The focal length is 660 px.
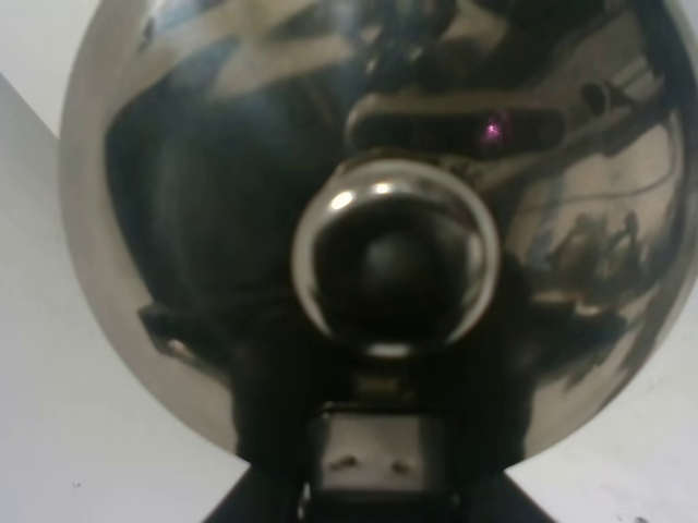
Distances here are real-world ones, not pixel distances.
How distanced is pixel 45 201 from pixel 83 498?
17.9 centimetres

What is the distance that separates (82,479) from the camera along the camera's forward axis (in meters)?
0.400

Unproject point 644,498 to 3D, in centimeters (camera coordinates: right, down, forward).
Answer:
(13.8, 11.2, 31.3)

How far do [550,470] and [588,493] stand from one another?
0.021 m

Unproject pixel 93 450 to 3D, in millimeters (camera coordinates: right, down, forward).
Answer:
(-154, 116, 405)

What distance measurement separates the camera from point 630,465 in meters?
0.302

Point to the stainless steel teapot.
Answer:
(219, 218)

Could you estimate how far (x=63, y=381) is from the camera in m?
0.399

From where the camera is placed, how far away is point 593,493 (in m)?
0.334

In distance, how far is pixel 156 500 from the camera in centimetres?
42.4

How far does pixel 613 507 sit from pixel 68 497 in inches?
11.93

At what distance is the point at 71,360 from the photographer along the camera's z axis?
403 mm

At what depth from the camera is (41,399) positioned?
39.1 cm

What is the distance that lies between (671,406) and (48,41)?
12.89 inches

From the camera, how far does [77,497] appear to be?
1.304 feet

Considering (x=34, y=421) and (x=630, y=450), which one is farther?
(x=34, y=421)

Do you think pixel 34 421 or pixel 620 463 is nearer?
pixel 620 463
